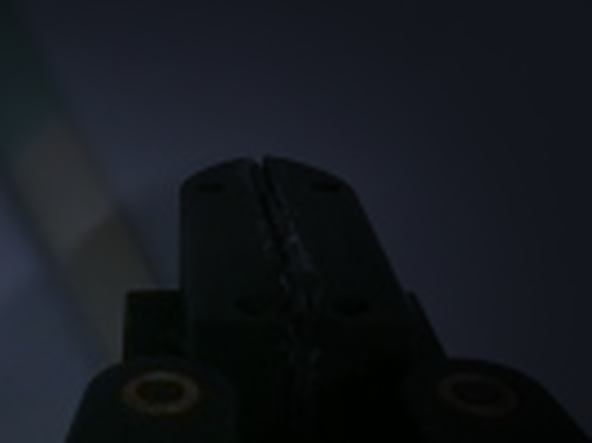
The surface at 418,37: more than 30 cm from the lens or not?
no
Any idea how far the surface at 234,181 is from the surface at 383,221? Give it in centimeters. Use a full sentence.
The actual distance between the surface at 234,181 and the surface at 383,221 is close to 3.1 cm.
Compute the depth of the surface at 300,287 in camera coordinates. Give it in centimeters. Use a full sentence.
The depth at the surface at 300,287 is 8.3 cm.
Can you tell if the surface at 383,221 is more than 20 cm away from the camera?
no
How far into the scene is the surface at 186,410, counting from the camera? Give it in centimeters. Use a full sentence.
The depth at the surface at 186,410 is 6.9 cm.
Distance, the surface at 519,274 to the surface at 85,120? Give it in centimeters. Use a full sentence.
The estimated distance from the surface at 85,120 to the surface at 519,274 is 5.9 cm.
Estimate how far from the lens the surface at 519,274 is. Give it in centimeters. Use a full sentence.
From the lens, the surface at 519,274 is about 12.4 cm away.
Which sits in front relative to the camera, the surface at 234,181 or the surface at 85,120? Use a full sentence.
Between the surface at 234,181 and the surface at 85,120, the one closer to the camera is the surface at 234,181.
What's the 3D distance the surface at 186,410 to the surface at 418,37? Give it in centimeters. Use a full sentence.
A string stretched from the surface at 186,410 to the surface at 418,37 would measure 7.6 cm.
